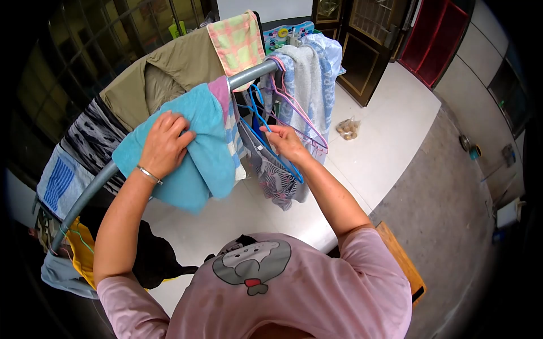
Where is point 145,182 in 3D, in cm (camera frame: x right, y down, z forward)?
(-22.8, 4.0, 25.2)

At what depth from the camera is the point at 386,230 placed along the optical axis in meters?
0.981

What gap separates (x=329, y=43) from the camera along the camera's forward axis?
0.405 metres

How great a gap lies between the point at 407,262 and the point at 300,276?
1284 mm

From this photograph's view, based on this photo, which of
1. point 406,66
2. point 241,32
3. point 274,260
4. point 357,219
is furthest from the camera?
point 406,66

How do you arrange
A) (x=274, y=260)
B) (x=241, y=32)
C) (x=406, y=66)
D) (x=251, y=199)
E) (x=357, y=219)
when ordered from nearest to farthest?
(x=274, y=260) < (x=357, y=219) < (x=241, y=32) < (x=251, y=199) < (x=406, y=66)

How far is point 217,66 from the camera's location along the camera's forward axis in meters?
0.740

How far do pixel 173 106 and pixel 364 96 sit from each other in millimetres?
2202

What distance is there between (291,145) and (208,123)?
18.9 centimetres

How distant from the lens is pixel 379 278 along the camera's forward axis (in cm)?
17.4

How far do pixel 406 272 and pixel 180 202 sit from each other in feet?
5.142

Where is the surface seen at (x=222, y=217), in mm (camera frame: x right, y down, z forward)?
(-422, 489, 1381)

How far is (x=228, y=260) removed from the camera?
30.5 centimetres

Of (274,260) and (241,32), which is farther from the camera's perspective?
(241,32)

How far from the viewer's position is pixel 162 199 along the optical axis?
15.20 inches

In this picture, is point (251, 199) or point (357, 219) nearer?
point (357, 219)

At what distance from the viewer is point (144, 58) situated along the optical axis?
0.470 meters

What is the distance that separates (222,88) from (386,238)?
129.7 centimetres

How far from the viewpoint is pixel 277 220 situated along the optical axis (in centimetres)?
142.6

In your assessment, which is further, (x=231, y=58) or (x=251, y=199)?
(x=251, y=199)

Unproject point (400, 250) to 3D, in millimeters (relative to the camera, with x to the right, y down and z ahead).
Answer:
(972, 686, 910)

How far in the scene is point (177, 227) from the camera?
134.7 centimetres

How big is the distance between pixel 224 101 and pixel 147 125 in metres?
0.171
